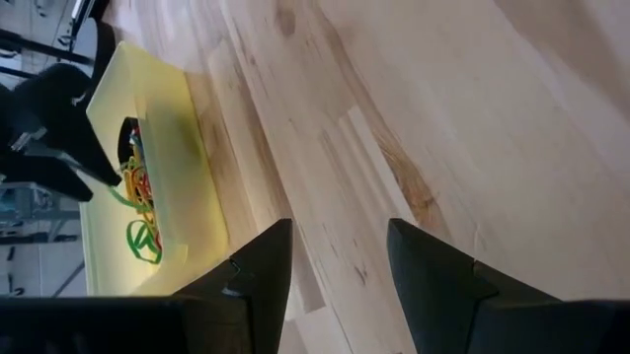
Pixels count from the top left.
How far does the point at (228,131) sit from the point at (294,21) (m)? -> ~0.117 m
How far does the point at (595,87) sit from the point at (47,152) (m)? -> ~0.357 m
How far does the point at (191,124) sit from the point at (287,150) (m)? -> ~0.144 m
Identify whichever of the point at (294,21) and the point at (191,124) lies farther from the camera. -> The farther one is the point at (191,124).
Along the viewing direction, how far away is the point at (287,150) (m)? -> It's 0.252 m away.
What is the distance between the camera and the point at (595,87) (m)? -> Somewhere near 0.133 m.
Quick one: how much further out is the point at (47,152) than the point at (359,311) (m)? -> Something like 0.059 m.
